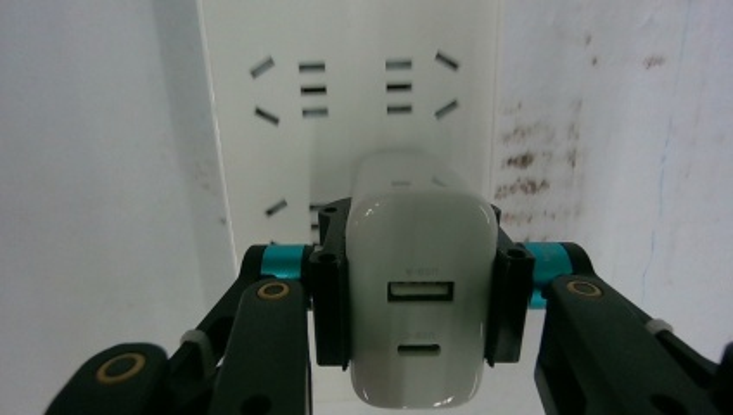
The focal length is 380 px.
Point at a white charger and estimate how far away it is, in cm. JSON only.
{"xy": [420, 227], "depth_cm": 7.3}
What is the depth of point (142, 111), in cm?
13.6
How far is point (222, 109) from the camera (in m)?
0.11
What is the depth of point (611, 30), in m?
0.14
